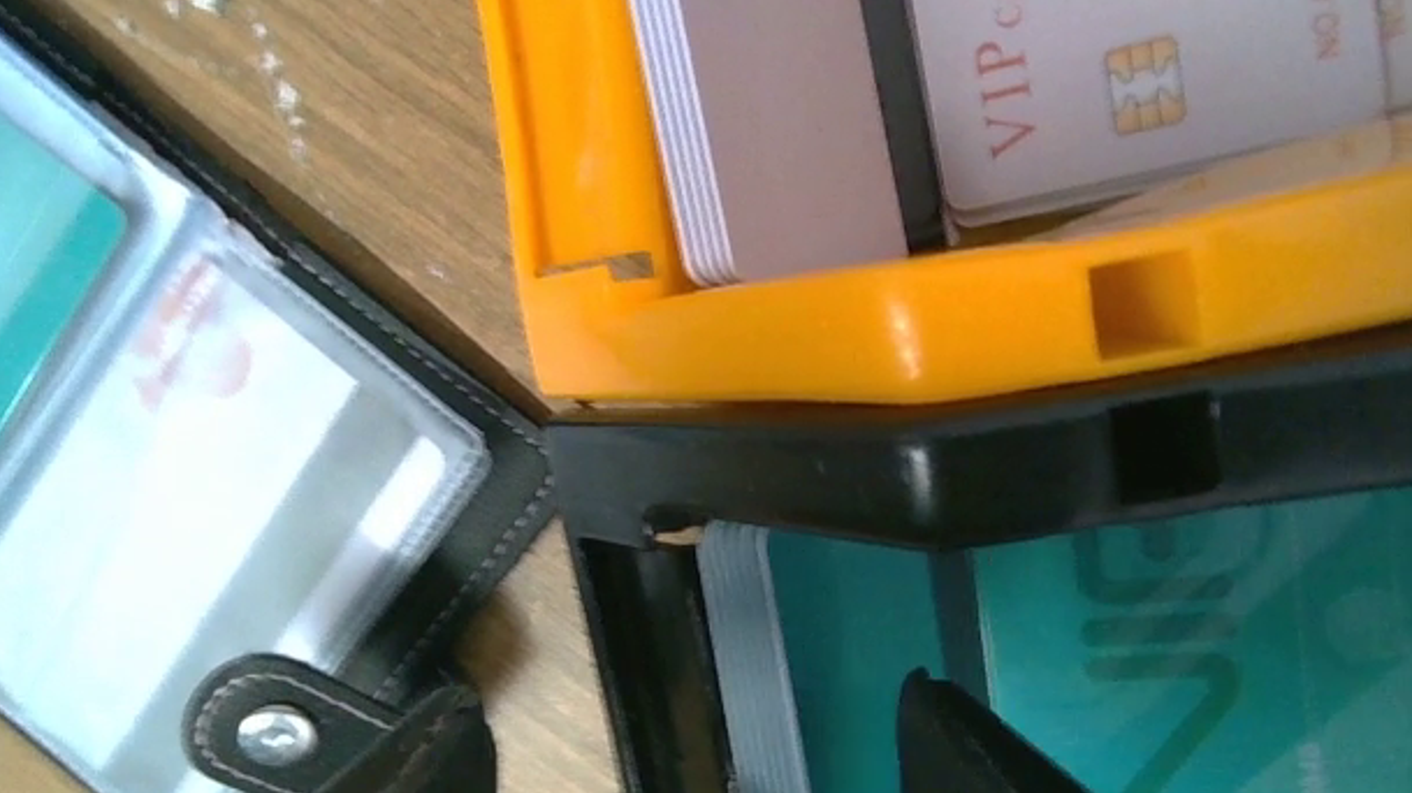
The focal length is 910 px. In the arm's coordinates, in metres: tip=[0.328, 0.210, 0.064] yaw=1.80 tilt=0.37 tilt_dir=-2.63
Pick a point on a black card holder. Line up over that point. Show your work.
Black card holder: pixel (395, 666)
Spot straight below the gripper: (704, 710)
Gap right in the picture ~ -0.055 m
Gap up in the picture ~ -0.013 m (measured in the arm's xy plane; from this camera angle, the point appears above the landing spot)
Picture right, in the arm's axes = (cos(yaw), sin(yaw)) = (cos(1.80), sin(1.80)) = (-0.227, 0.974)
Picture up, in the arm's axes = (-sin(yaw), cos(yaw)) = (-0.974, -0.227)
Move = gap right * picture right + gap up * picture up = -0.055 * (-0.227, 0.974) + (-0.013) * (-0.974, -0.227) = (0.025, -0.051) m
Goal = tip + move = (0.328, 0.210) + (0.025, -0.051) = (0.353, 0.159) m
Length of the move = sqrt(0.025**2 + (-0.051)**2) = 0.057 m
Lined up before moving (within 0.02 m)? 0.057 >= 0.02, so no
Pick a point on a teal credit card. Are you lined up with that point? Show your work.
Teal credit card: pixel (33, 230)
Spot straight below the gripper: (704, 710)
Gap right in the picture ~ -0.109 m
Gap up in the picture ~ 0.058 m
Picture right, in the arm's axes = (cos(yaw), sin(yaw)) = (cos(1.80), sin(1.80)) = (-0.227, 0.974)
Picture up, in the arm's axes = (-sin(yaw), cos(yaw)) = (-0.974, -0.227)
Move = gap right * picture right + gap up * picture up = -0.109 * (-0.227, 0.974) + 0.058 * (-0.974, -0.227) = (-0.032, -0.119) m
Goal = tip + move = (0.328, 0.210) + (-0.032, -0.119) = (0.296, 0.091) m
Length of the move = sqrt((-0.032)**2 + (-0.119)**2) = 0.123 m
Lined up (within 0.02 m)? 0.123 >= 0.02, so no
